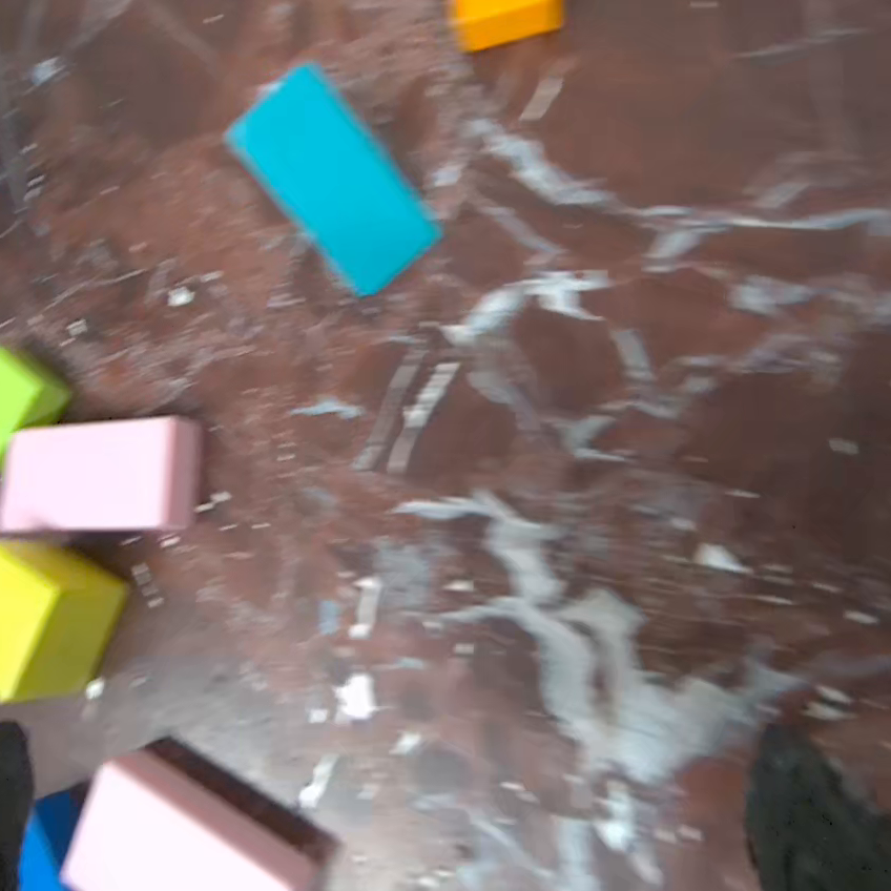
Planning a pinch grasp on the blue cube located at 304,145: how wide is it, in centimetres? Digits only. 3.1
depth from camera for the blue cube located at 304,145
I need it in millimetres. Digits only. 197
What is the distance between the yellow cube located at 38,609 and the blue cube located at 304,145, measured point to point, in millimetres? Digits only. 136
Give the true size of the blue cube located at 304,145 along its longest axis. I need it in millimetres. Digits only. 59
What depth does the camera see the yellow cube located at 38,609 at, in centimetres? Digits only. 18.8
